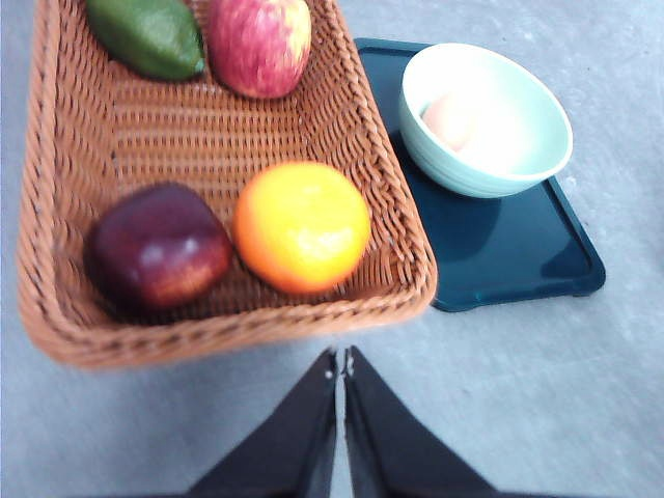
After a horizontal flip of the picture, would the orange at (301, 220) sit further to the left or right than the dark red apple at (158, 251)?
Left.
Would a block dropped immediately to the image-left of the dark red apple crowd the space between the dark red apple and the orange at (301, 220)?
No.
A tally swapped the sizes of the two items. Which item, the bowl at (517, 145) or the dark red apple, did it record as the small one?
The bowl.
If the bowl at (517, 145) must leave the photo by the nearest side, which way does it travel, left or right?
Right.
